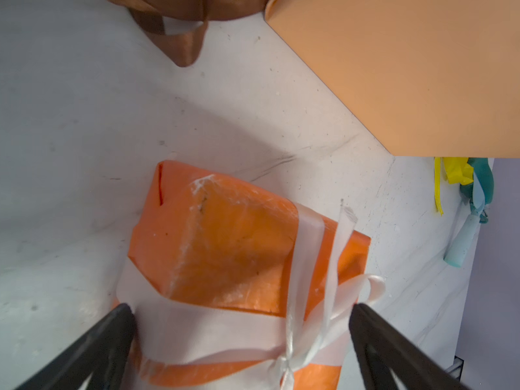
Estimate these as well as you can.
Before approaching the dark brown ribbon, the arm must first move 2 inches left and 4 inches up.
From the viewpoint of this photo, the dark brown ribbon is 5 inches away.
